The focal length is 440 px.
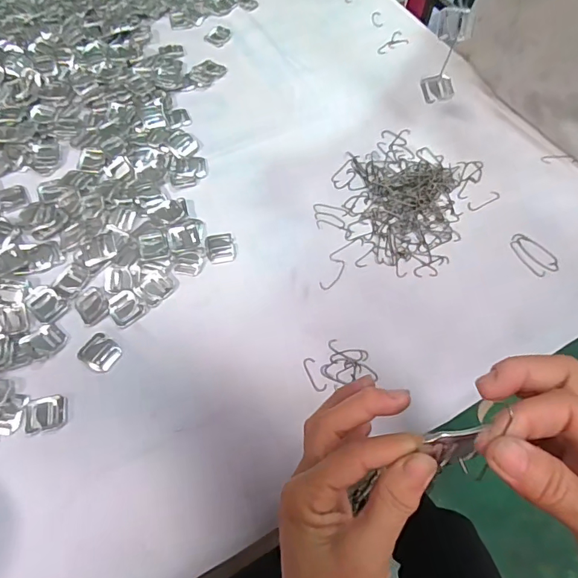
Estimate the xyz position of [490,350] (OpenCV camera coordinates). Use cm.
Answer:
(19.4, 5.9, 42.1)

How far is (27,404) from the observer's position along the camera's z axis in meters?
0.389

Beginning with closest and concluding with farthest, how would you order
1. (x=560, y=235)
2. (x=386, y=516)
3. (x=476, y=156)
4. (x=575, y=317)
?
1. (x=386, y=516)
2. (x=575, y=317)
3. (x=560, y=235)
4. (x=476, y=156)

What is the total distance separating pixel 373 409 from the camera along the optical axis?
0.229 metres

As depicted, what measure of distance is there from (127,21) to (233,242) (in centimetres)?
41.4

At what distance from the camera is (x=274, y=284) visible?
454 mm

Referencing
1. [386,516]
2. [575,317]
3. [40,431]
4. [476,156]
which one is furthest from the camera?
[476,156]

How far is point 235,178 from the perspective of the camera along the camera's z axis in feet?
1.711

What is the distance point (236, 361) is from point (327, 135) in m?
0.316

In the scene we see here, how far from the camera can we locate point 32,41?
60.9 cm

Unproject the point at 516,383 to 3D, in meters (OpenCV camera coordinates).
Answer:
(0.104, 0.043, 0.200)

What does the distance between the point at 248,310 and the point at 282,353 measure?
0.186ft

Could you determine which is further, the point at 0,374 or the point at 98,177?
the point at 98,177

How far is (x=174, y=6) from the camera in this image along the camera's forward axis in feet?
2.213

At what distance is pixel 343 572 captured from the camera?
195mm

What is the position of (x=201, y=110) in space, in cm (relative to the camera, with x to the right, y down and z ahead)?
(-11.5, -23.4, 57.4)

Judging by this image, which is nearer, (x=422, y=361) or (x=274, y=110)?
(x=422, y=361)

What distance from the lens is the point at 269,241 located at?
18.83 inches

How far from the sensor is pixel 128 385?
0.401 metres

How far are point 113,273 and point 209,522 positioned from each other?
256 millimetres

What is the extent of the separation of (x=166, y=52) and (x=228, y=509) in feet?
1.949

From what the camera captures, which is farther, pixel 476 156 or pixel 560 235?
pixel 476 156

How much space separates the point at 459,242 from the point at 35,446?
1.498ft
